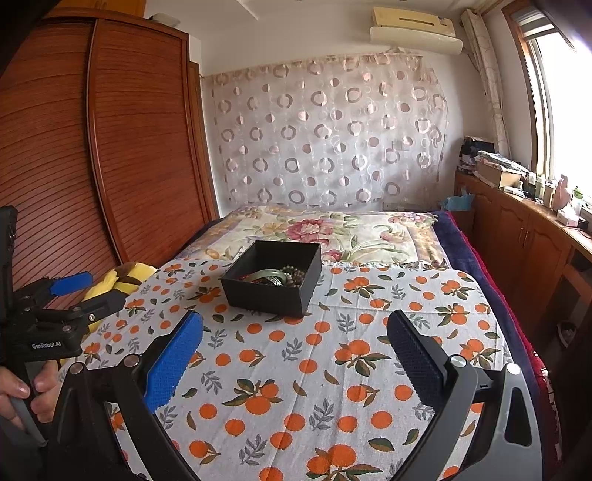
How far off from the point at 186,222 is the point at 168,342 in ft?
4.36

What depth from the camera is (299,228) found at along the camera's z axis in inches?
51.16

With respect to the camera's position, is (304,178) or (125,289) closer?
(125,289)

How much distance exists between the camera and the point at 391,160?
184.3 cm

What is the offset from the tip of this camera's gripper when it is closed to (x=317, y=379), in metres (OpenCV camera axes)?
(0.024, 0.109, 0.097)

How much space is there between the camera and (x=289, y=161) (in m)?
2.08

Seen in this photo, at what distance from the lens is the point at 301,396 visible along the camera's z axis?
0.21 meters

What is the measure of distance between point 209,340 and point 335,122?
203.8 centimetres

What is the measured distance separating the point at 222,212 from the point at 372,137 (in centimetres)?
177.6

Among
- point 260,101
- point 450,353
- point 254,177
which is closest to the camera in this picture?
point 450,353

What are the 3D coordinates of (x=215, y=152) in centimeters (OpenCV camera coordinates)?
(-84.2, -102.9, 216.9)

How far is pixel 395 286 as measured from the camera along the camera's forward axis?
0.35 m

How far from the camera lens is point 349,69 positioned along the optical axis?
1523 mm

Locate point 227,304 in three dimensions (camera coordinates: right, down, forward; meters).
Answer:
(-0.111, 0.091, 0.359)

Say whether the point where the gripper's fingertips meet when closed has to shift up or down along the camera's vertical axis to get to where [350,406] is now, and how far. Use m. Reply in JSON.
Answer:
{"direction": "down", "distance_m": 0.125}

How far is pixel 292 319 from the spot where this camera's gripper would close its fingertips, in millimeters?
200

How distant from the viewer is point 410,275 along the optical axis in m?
0.37

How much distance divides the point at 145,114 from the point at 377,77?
6.060 ft

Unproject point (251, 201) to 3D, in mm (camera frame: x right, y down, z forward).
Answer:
(-458, -512, 2351)

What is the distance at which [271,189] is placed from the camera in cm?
224.4

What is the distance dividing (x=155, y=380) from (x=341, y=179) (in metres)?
2.17

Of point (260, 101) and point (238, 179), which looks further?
point (238, 179)

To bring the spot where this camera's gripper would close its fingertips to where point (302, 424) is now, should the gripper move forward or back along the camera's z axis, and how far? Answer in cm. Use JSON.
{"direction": "forward", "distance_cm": 4.9}

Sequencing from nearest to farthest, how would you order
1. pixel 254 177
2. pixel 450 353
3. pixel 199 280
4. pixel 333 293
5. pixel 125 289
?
pixel 450 353
pixel 333 293
pixel 199 280
pixel 125 289
pixel 254 177

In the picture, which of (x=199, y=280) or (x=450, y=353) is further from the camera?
(x=199, y=280)

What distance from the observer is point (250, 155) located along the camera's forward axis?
2.12 m

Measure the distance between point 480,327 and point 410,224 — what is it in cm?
107.8
